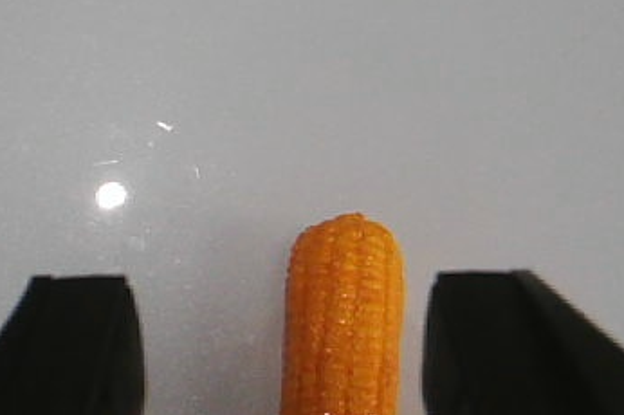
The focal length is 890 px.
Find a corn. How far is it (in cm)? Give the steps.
Position in the image: (345, 275)
Opposite edges: (284, 382), (397, 388)
Size in pixels = √((397 − 284)² + (388 − 382)²) = 113 px
Real size ≈ 3.9 cm
Distance from the camera = focal length × real size ÷ size in pixels = 890 × 3.9 ÷ 113 = 30.7 cm
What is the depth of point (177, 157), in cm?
40.1
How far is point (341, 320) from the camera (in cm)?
31.0
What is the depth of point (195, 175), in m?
0.396
